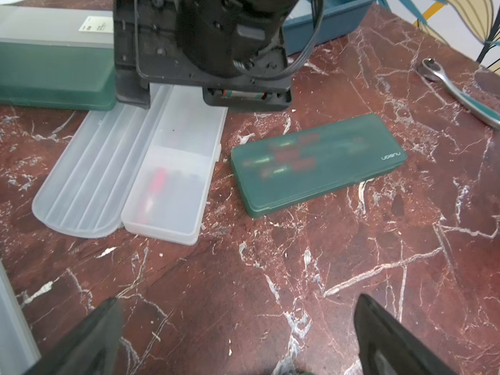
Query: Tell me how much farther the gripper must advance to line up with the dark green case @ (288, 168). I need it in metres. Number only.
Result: 0.174
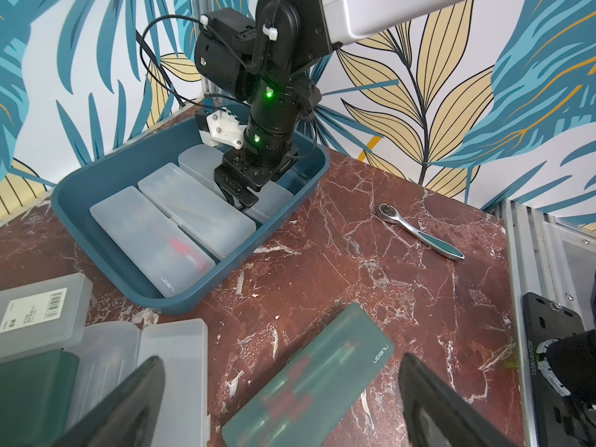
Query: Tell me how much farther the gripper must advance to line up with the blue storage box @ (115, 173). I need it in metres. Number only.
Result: 0.308
